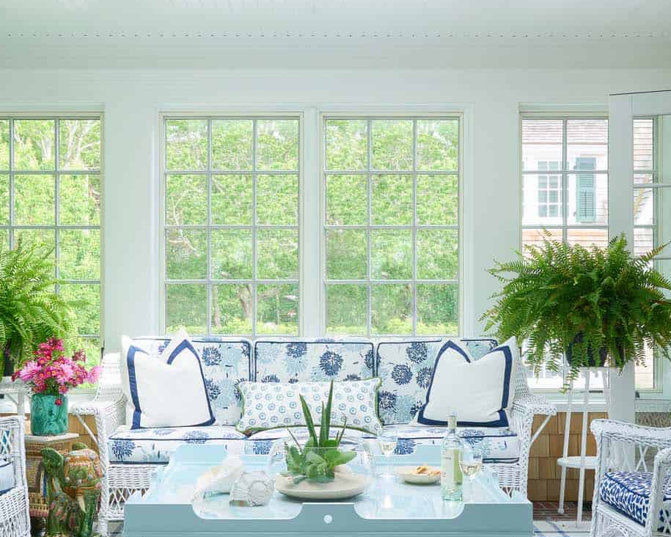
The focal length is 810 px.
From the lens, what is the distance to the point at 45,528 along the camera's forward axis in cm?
362

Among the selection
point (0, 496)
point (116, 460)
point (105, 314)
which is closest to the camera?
point (0, 496)

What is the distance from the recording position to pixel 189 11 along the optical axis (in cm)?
438

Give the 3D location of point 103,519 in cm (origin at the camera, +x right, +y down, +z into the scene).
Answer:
(-112, 122, 388)

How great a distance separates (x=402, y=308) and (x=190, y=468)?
2.08m

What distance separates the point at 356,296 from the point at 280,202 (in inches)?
29.2

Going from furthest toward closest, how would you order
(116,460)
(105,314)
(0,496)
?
(105,314) > (116,460) > (0,496)

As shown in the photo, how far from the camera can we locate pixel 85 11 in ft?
14.2

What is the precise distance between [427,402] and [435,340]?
423 millimetres

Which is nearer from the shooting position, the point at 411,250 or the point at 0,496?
the point at 0,496

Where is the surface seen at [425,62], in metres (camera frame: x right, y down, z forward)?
(0.54, -1.23, 4.90)

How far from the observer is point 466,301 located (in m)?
4.90

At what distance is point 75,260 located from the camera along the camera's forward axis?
4944 millimetres

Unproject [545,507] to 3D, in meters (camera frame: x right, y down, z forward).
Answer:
(1.22, 1.39, 4.65)

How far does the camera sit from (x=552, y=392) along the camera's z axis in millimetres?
4929

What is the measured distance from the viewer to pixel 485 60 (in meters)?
4.90

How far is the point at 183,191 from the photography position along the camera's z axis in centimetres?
497

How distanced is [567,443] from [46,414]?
278cm

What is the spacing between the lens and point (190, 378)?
14.1ft

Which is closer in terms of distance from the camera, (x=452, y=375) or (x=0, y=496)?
(x=0, y=496)

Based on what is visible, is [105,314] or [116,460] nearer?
[116,460]

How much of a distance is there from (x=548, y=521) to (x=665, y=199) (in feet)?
5.97

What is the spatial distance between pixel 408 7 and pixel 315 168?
1105 millimetres
